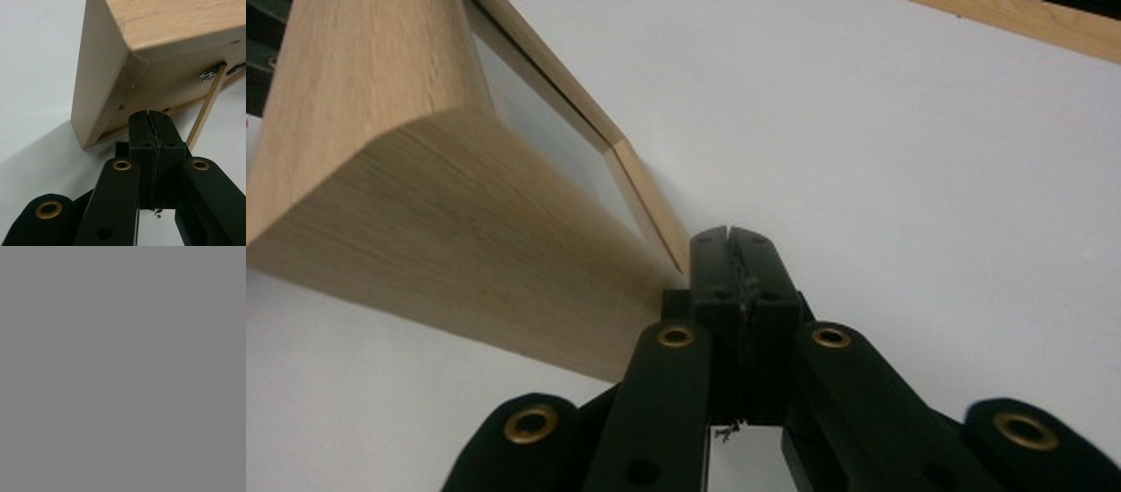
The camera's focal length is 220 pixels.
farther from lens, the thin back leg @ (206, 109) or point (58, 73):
point (58, 73)
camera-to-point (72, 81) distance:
20 centimetres
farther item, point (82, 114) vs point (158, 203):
point (82, 114)
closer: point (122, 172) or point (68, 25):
point (122, 172)
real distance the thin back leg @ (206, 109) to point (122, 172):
8 centimetres
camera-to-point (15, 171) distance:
14 centimetres
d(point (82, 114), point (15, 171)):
6 centimetres
